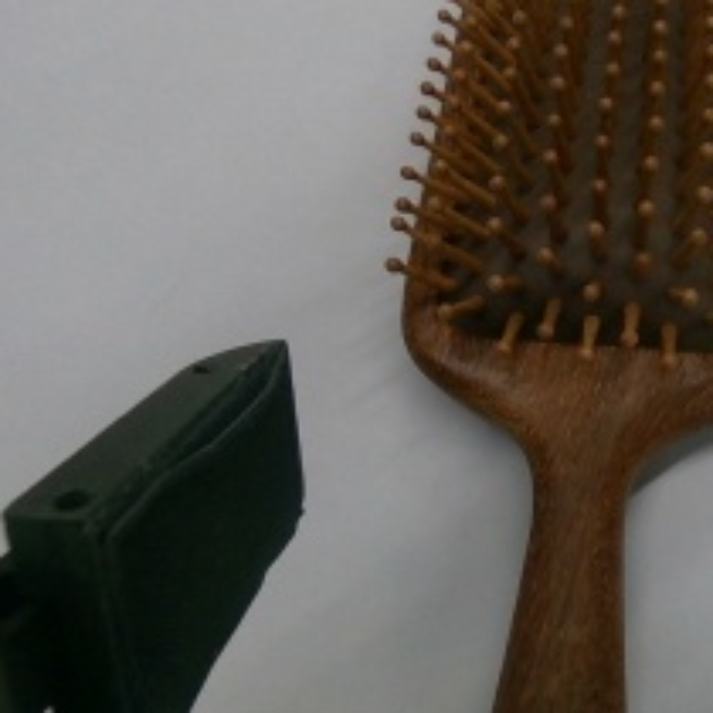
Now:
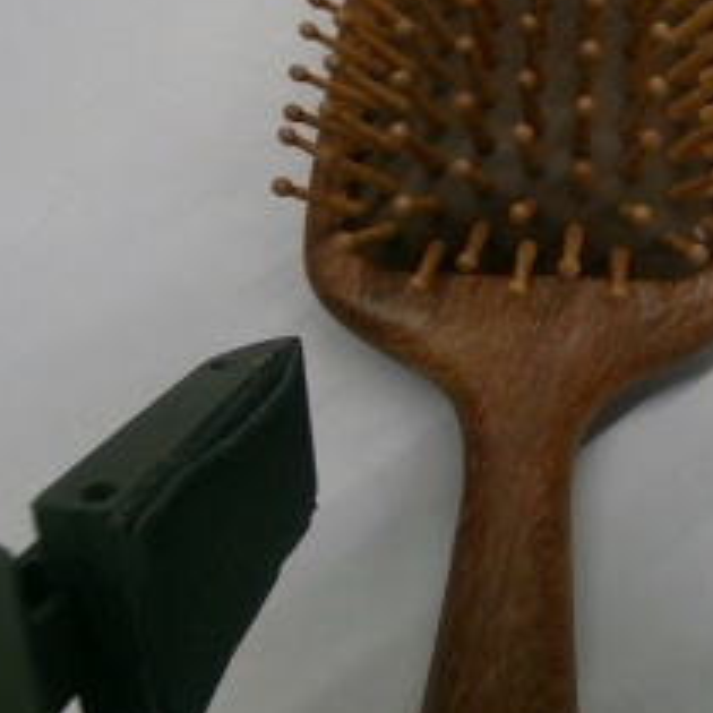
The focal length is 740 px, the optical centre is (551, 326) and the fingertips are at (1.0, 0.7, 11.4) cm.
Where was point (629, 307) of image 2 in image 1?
[677, 374]
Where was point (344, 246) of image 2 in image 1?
[444, 315]
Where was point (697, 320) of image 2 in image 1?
out of view
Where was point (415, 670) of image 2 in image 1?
[487, 678]
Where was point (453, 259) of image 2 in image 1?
[532, 329]
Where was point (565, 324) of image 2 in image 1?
[622, 386]
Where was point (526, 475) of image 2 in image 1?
[586, 512]
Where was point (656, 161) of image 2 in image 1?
[702, 253]
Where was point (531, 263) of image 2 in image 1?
[595, 334]
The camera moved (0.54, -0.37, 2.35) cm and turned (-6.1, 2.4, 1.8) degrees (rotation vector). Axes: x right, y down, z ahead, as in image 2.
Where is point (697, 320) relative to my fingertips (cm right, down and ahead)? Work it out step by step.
Same point in image 1: out of view, so can't triangulate
Estimated depth ≈ 12.3 cm
Right of the camera = (x − centre x) × depth / focal length = (697 − 551) × 12.3 / 740 = 2.4 cm
Down from the camera = (y − centre y) × depth / focal length = (320 − 326) × 12.3 / 740 = -0.1 cm
Offset = (right, down, depth) − fingertips = (2.4, -0.1, 12.3) − (1.0, 0.7, 11.4) = (1.4, -0.8, 0.9) cm
Between the fingers? maybe
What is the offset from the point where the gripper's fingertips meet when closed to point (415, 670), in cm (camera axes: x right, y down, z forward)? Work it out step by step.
Same point in image 1: (487, 678)
Lens distortion: small
With the camera's turn undone = (487, 678) rotated by (6.1, -2.4, -1.8) degrees = (469, 589)
Disparity in y = 589 − 670 = -81 px
Pixels from centre = 589 − 326 = 263 px
Depth = (focal length × move down − pixels from centre × move ahead) / disparity = (740 × (-0.37) − 263 × 2.35) / (-81) = (-273.8 − 618.05) / (-81) = -891.85 / (-81) = 11.0 cm
Right of the camera = (x − centre x) × depth / focal length = (415 − 551) × 11.0 / 740 = -2.0 cm
Down from the camera = (y − centre y) × depth / focal length = (670 − 326) × 11.0 / 740 = 5.1 cm
Offset = (right, down, depth) − fingertips = (-2.0, 5.1, 11.0) − (1.0, 0.7, 11.4) = (-3.0, 4.4, -0.4) cm
Between the fingers? no
